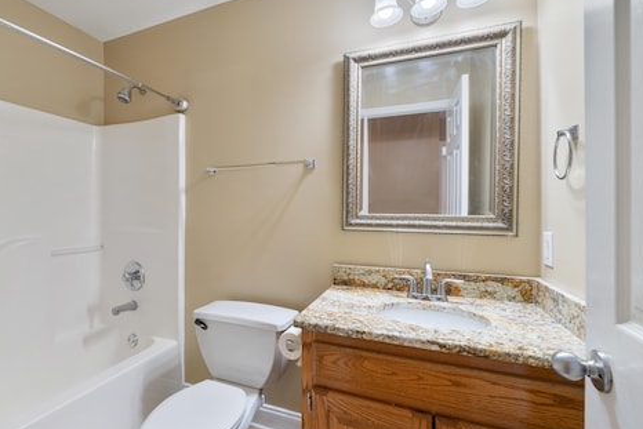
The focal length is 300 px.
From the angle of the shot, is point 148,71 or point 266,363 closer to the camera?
point 266,363

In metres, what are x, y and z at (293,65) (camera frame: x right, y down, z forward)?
(-0.16, -0.77, 1.50)

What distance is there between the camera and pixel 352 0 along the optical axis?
1427mm

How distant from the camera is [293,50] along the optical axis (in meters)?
1.50

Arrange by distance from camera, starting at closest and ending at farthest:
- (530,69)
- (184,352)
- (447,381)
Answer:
(447,381) → (530,69) → (184,352)

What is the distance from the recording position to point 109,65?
72.8 inches

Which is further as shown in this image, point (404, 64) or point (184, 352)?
point (184, 352)

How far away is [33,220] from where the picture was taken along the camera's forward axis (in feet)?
4.75

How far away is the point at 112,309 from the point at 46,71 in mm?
1494

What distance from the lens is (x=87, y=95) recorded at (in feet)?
5.83

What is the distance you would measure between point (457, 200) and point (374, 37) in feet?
2.71

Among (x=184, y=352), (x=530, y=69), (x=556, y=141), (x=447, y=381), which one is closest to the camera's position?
(x=447, y=381)

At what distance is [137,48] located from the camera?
1.77 m

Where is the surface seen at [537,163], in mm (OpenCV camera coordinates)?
(800, -197, 1245)

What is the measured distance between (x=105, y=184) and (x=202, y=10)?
4.10ft

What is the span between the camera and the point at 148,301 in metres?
1.69

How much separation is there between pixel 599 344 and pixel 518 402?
316 mm

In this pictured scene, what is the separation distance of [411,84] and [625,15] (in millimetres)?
844

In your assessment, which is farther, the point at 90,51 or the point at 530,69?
the point at 90,51

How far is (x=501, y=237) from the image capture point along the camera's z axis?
129 centimetres

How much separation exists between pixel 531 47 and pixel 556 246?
2.49 ft

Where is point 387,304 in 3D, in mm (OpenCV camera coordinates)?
(235, 345, 1194)

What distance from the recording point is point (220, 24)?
160cm
